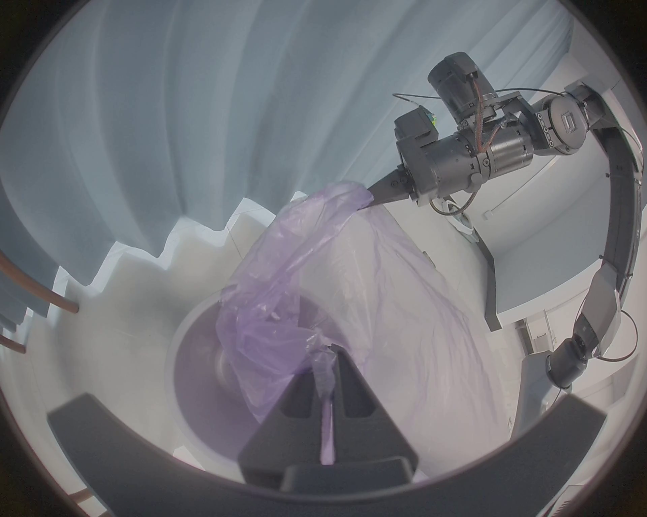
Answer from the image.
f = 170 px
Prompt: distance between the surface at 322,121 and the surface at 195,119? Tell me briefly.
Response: Estimated: 0.240 metres.

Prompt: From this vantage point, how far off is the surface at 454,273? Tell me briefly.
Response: 0.976 metres.

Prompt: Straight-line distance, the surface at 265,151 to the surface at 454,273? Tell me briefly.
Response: About 1.213 metres apart.

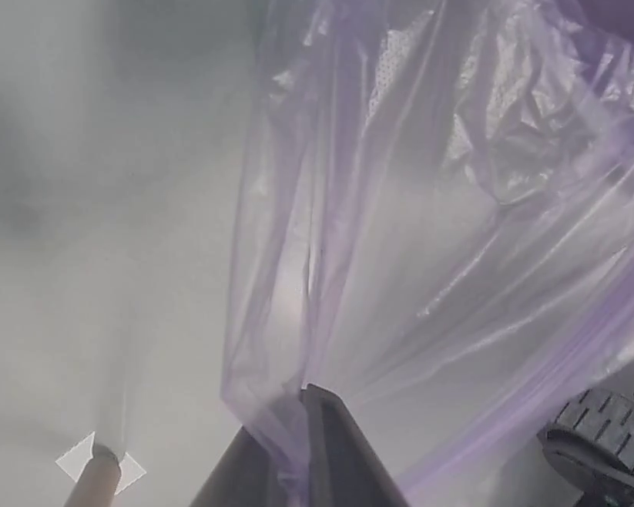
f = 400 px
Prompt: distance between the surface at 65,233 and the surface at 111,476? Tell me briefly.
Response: Estimated: 0.174 metres.

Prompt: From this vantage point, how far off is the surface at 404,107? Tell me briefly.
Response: 0.268 metres.

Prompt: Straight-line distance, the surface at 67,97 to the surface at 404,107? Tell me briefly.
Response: About 0.246 metres apart.

